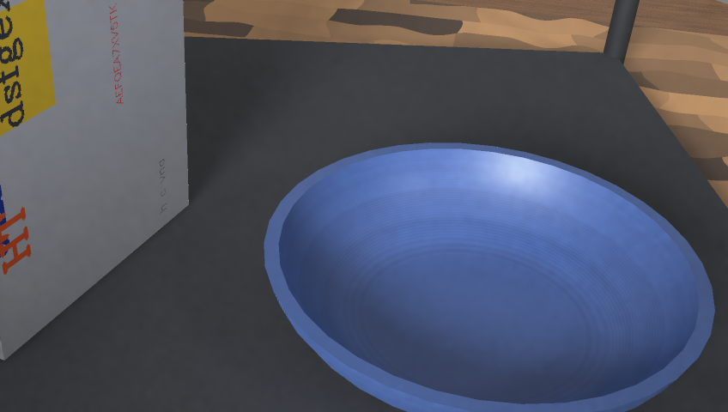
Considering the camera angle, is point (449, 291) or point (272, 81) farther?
point (272, 81)

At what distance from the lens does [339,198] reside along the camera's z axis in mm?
218

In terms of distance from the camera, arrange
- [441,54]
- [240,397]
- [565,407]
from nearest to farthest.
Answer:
[565,407] < [240,397] < [441,54]

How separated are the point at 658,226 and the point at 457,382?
6.0cm

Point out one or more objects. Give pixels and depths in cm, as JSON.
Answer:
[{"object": "bowl", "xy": [487, 281], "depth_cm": 21.6}]

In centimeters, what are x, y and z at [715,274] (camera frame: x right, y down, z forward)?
(8.7, 1.7, 23.3)

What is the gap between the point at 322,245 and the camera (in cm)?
21.0

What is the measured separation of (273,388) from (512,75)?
171 millimetres

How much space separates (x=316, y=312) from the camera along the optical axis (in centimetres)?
19.3

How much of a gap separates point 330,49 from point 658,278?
160 millimetres

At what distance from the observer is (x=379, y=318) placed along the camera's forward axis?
202 mm

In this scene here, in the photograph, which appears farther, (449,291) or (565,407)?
(449,291)

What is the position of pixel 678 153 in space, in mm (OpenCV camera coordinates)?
(95, -16, 284)

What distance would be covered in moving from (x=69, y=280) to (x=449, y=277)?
84mm

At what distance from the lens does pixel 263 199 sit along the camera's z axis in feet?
0.803

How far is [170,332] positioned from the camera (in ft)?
0.654

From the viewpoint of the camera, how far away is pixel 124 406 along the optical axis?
18.1 cm

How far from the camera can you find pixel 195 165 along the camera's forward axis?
0.841ft
